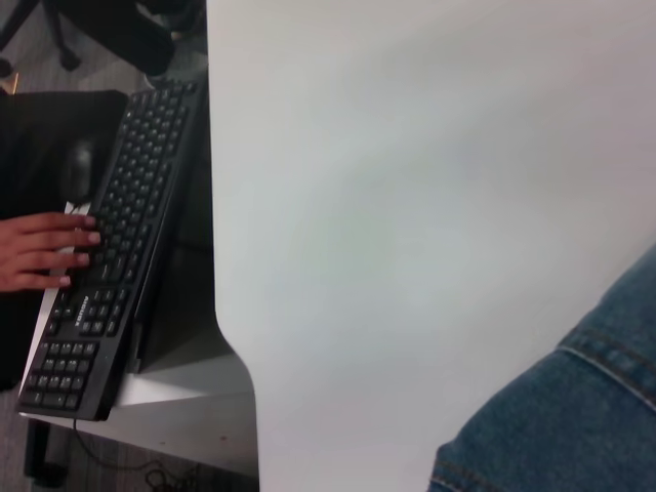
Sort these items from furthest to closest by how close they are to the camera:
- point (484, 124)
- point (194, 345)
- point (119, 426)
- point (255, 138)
point (119, 426) → point (194, 345) → point (255, 138) → point (484, 124)

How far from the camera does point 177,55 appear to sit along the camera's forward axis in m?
1.93

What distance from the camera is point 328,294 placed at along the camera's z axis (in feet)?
1.11

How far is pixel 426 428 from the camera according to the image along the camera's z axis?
0.28 metres

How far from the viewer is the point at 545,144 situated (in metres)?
0.32

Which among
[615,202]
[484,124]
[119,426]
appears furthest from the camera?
[119,426]

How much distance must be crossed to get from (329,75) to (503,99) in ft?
0.41

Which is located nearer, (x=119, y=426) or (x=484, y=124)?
(x=484, y=124)

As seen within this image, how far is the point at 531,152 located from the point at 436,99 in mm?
72

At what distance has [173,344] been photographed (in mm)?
632

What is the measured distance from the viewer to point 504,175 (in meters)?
0.32

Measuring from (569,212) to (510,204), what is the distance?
29 millimetres

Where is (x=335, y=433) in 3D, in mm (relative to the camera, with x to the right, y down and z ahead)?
(1, 90, 302)

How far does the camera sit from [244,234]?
38.8 cm

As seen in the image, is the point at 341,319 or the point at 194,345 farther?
the point at 194,345

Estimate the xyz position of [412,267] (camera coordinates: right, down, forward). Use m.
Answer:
(0.041, 0.010, 0.323)

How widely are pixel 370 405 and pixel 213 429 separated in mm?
512

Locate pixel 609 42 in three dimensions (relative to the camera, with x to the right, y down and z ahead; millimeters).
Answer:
(145, -109, 331)

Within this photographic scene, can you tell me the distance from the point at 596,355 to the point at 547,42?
18.8 cm

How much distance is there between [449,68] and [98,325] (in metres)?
0.49

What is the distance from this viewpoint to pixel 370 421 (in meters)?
0.30

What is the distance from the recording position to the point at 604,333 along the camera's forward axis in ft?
0.82

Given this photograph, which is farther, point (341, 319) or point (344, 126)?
point (344, 126)
